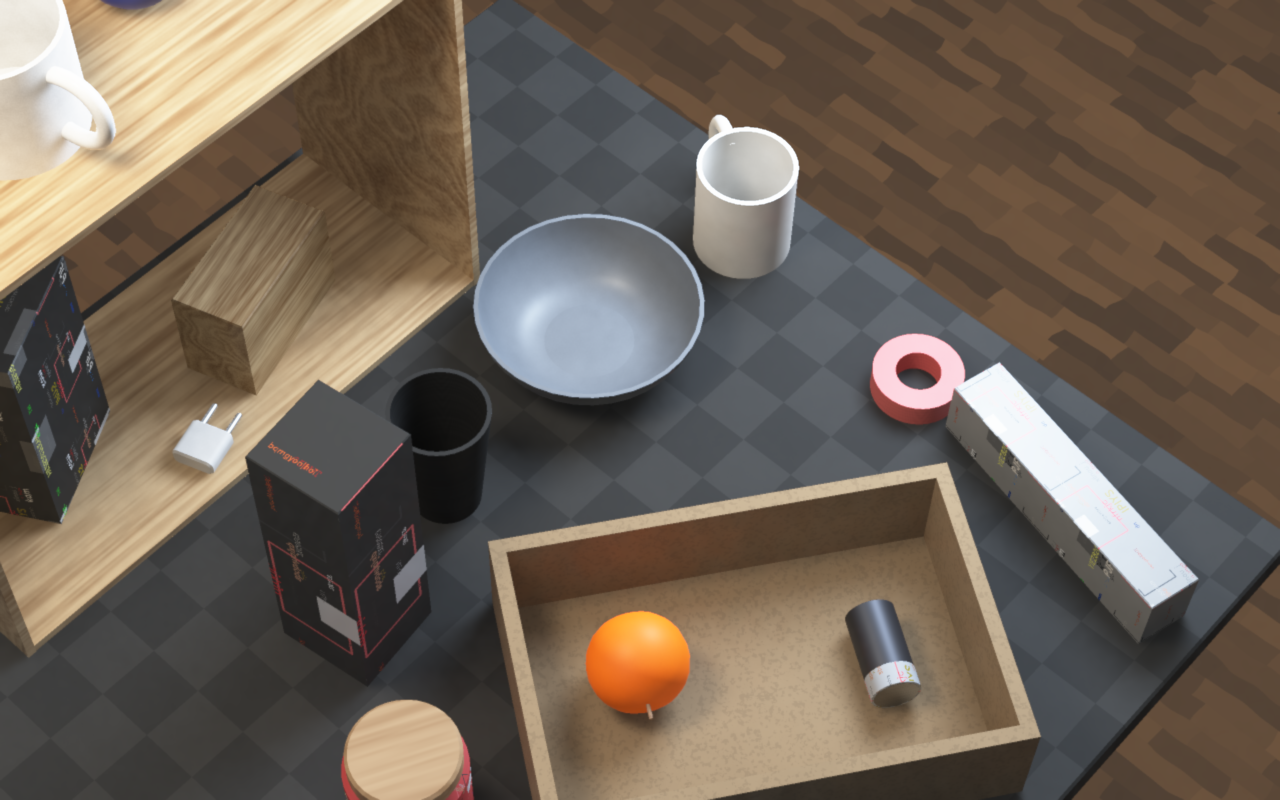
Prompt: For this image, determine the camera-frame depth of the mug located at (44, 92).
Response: It's roughly 1.27 m from the lens.

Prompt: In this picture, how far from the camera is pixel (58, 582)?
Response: Its depth is about 1.53 m.

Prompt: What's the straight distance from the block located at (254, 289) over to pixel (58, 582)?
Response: 0.23 m or so.

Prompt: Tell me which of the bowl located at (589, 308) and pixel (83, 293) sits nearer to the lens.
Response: Looks like the bowl located at (589, 308).

